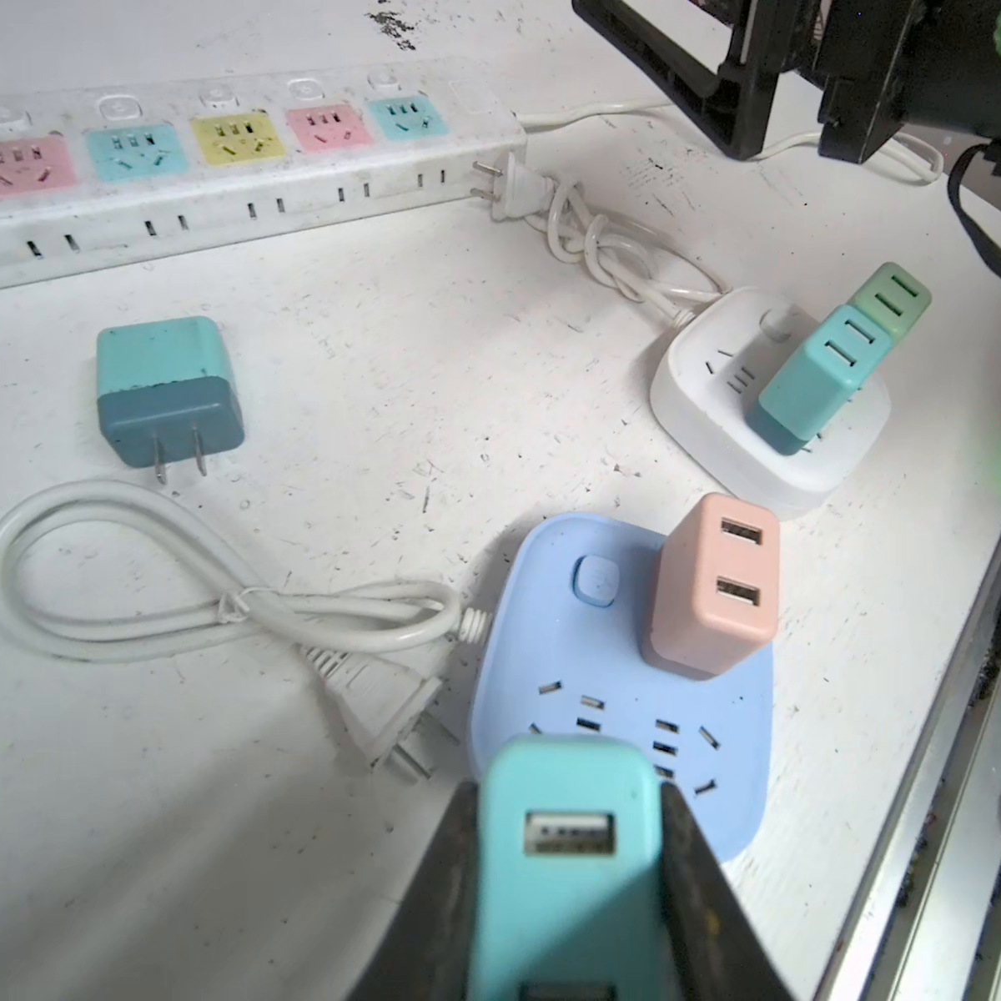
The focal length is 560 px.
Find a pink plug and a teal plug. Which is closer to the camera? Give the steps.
Pink plug: pixel (714, 610), depth: about 15.1 cm
Teal plug: pixel (169, 404), depth: about 19.9 cm
Compare the depths: 15.1 < 19.9
Closer: pink plug
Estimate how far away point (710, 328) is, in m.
0.27
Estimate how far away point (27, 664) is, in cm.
17.7
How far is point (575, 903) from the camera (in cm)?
7.4
